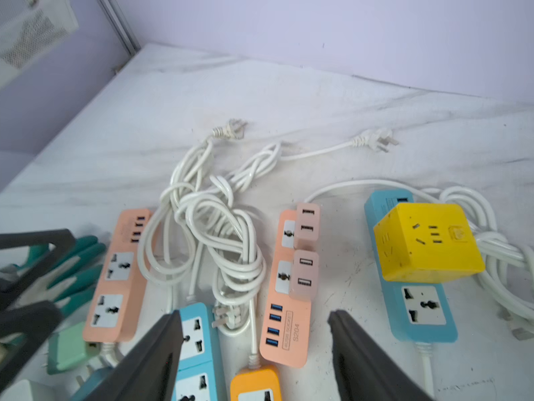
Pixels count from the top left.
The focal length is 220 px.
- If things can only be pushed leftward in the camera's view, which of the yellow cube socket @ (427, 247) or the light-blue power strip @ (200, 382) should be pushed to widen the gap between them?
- The light-blue power strip.
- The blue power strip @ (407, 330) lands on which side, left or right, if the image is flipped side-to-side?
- Left.
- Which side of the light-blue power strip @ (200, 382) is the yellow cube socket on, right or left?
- Right.
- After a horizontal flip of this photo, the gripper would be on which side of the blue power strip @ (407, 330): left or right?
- Right.
